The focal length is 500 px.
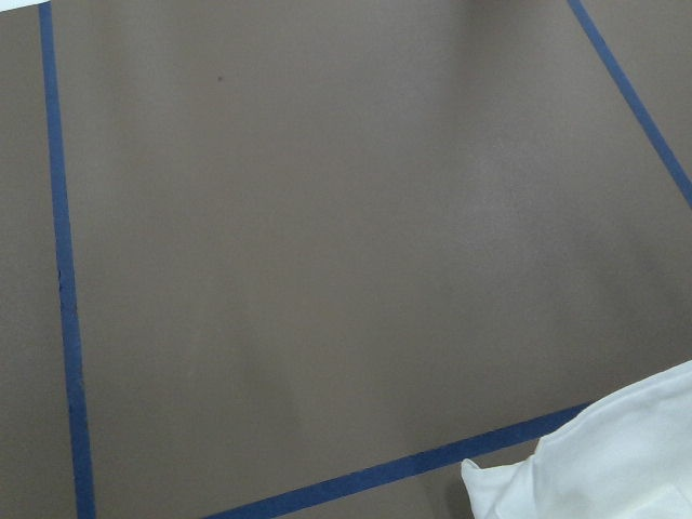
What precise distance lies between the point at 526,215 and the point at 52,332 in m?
0.300

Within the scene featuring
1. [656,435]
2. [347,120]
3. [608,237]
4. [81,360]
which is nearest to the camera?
[656,435]

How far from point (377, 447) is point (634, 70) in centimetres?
31.9

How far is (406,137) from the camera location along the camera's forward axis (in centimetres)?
34.5

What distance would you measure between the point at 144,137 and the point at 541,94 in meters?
0.280

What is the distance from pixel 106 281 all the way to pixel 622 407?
31.0cm

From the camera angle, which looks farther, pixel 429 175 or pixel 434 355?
pixel 429 175

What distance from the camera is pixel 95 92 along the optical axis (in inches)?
14.31

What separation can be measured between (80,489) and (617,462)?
28.7 centimetres

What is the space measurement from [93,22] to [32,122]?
0.316 feet

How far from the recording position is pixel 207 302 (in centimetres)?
30.5

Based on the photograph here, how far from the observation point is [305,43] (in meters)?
0.377

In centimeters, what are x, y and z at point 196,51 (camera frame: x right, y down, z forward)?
(-11.2, -15.8, 37.6)

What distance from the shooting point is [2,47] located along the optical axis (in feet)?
1.250

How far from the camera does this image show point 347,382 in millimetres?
286

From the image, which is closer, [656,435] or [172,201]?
[656,435]

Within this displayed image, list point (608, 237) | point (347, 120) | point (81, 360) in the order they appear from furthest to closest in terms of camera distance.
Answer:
1. point (347, 120)
2. point (608, 237)
3. point (81, 360)

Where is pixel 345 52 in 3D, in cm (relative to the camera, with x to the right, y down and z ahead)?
(-0.1, -15.6, 37.3)

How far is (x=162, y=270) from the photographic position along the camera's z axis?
1.027 ft

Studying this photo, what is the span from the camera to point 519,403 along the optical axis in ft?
0.917

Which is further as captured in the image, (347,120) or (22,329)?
(347,120)

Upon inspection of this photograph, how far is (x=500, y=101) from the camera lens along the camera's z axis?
1.164ft

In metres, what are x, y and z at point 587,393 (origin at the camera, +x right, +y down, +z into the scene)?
(0.135, 0.073, 0.281)
